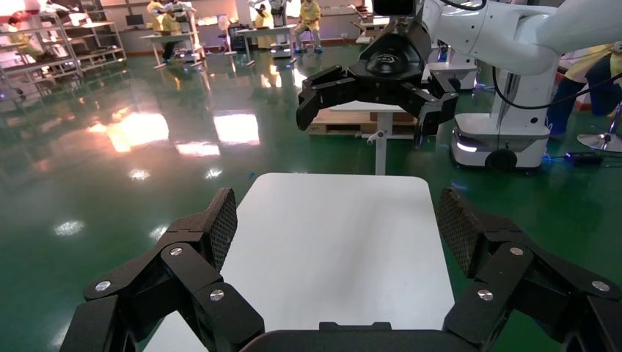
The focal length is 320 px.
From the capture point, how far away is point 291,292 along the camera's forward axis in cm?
63.2

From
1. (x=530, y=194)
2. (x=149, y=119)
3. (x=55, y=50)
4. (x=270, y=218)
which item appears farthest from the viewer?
(x=55, y=50)

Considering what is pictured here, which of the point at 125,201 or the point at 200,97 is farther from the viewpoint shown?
the point at 200,97

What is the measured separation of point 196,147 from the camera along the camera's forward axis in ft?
9.54

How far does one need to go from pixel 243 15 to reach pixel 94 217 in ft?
15.55

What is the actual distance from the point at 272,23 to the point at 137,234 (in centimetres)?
438.6

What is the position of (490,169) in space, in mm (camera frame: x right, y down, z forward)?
(1333, -81, 2370)

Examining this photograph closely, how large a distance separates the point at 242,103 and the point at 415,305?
3.59 metres

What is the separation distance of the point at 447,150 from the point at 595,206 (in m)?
1.01

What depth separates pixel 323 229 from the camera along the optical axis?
0.79 meters

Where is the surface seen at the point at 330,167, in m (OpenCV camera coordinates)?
(0.153, -0.101, 2.612)

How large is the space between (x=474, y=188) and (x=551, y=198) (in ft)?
1.56

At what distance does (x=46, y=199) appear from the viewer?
2.27 m

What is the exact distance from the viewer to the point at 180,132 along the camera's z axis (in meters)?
3.17

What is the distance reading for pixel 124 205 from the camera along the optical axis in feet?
7.20

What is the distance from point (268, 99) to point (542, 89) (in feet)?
9.34

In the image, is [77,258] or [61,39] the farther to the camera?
[61,39]

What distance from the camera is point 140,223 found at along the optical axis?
2047 millimetres

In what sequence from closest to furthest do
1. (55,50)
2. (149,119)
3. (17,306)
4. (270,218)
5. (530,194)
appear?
(270,218) < (17,306) < (530,194) < (149,119) < (55,50)

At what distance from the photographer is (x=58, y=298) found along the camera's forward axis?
5.159 ft

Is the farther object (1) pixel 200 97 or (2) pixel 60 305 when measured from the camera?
(1) pixel 200 97

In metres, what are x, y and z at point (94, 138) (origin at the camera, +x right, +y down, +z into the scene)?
(-2.095, -0.396, 3.060)

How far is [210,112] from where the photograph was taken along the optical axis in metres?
3.60
